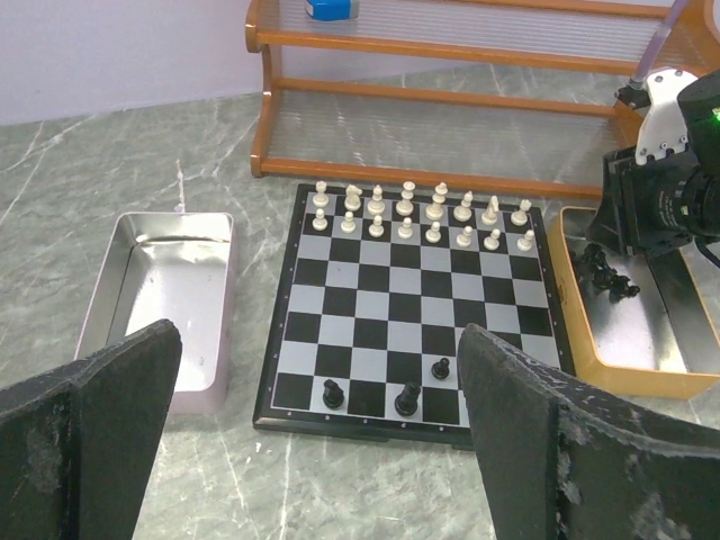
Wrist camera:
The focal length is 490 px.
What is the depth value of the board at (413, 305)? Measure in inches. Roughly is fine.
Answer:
19 in
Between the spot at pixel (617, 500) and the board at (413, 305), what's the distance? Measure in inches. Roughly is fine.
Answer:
16 in
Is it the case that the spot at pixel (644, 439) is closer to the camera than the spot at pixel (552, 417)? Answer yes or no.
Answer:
yes
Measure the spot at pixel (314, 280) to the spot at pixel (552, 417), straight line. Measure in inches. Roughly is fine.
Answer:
16 in
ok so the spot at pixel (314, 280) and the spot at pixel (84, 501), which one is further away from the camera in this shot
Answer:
the spot at pixel (314, 280)
